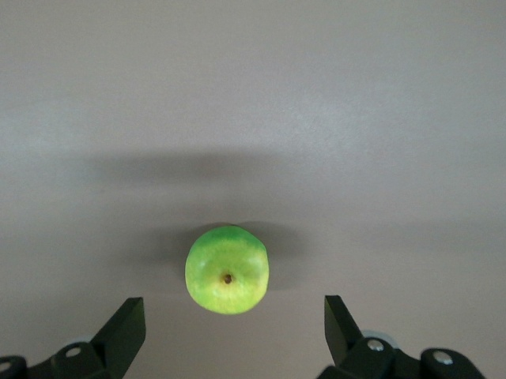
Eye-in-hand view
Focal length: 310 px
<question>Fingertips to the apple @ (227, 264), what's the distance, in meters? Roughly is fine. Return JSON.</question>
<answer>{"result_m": 0.10}</answer>
